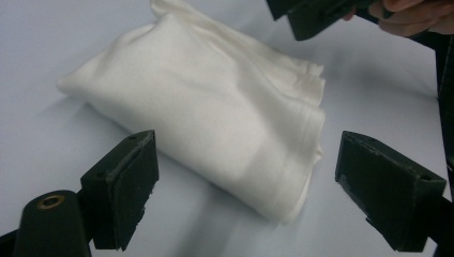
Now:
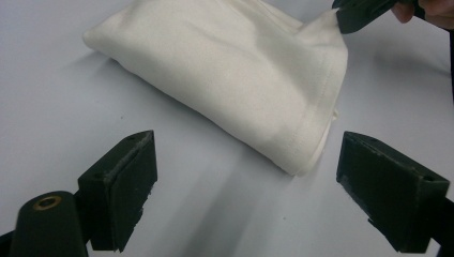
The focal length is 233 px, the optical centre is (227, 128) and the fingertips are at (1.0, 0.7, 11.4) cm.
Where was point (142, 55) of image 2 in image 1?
[117, 105]
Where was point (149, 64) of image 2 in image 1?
[125, 114]
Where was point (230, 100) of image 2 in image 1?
[209, 151]
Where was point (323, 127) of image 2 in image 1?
[305, 177]
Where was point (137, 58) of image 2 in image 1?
[113, 107]
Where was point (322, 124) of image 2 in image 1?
[303, 174]
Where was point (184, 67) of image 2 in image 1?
[161, 118]
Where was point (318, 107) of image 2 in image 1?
[299, 155]
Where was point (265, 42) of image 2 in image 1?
[244, 85]
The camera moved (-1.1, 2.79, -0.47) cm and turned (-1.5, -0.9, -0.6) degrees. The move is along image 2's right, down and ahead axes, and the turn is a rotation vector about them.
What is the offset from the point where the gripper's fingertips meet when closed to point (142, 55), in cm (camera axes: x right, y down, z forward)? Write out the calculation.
Match in image 1: (117, 105)
Lens distortion: small
Corrected for the turn = (117, 105) rotated by (1.5, 0.9, 0.6) degrees = (121, 98)
Shift in y = 98 - 55 = 43 px
Pixels from centre = 98 - 128 = -30 px
Depth = (focal length * move down - pixels from centre * move ahead) / shift = (233 * 2.79 - (-30) * (-0.47)) / 43 = (650.07 - 14.1) / 43 = 635.97 / 43 = 14.8 cm
Right of the camera = (x - centre x) * depth / focal length = (142 - 227) * 14.8 / 233 = -5.4 cm
Down from the camera = (y - centre y) * depth / focal length = (55 - 128) * 14.8 / 233 = -4.6 cm
Offset = (right, down, depth) - fingertips = (-5.4, -4.6, 14.8) - (1.0, 0.7, 11.4) = (-6.4, -5.3, 3.4) cm
Would closing now pinch that exact spot? no
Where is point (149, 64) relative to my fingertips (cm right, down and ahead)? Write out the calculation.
Match in image 1: (125, 114)
Lens distortion: small
Corrected for the turn = (125, 114) rotated by (1.5, 0.9, 0.6) degrees = (129, 107)
Shift in y = 107 - 64 = 43 px
Pixels from centre = 107 - 128 = -21 px
Depth = (focal length * move down - pixels from centre * move ahead) / shift = (233 * 2.79 - (-21) * (-0.47)) / 43 = (650.07 - 9.87) / 43 = 640.2 / 43 = 14.9 cm
Right of the camera = (x - centre x) * depth / focal length = (149 - 227) * 14.9 / 233 = -5.0 cm
Down from the camera = (y - centre y) * depth / focal length = (64 - 128) * 14.9 / 233 = -4.1 cm
Offset = (right, down, depth) - fingertips = (-5.0, -4.1, 14.9) - (1.0, 0.7, 11.4) = (-6.0, -4.8, 3.5) cm
Would closing now pinch that exact spot? no
